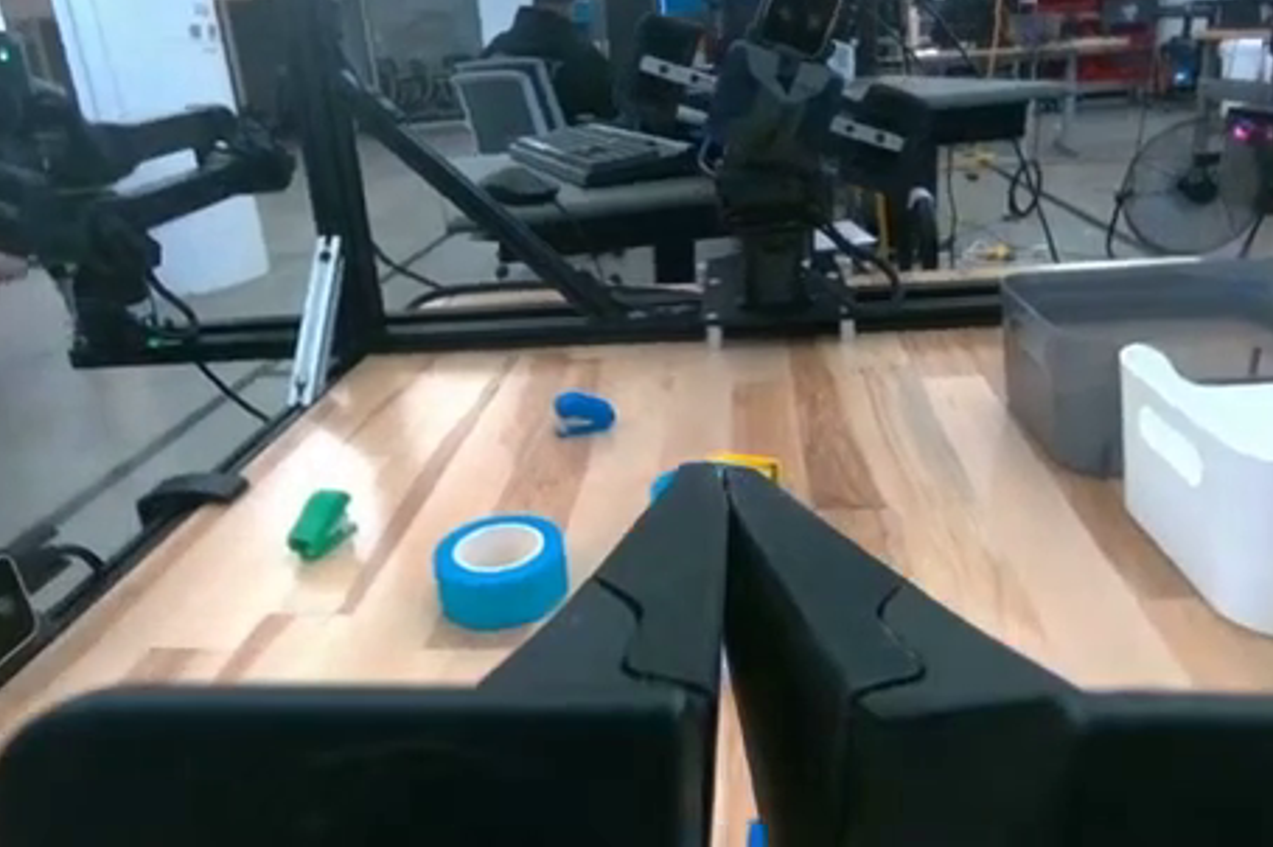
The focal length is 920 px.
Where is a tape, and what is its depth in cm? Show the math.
Pixel: (500, 556)
Endpoints: (435, 582), (566, 563)
Apparent span = √((566 − 435)² + (582 − 563)²) = 132 px
Actual span ≈ 5.9 cm
Depth = focal length × actual span ÷ apparent span = 920 × 5.9 ÷ 132 = 41.1 cm
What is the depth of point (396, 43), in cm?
433.3
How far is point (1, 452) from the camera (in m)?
2.809
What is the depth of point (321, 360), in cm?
71.3
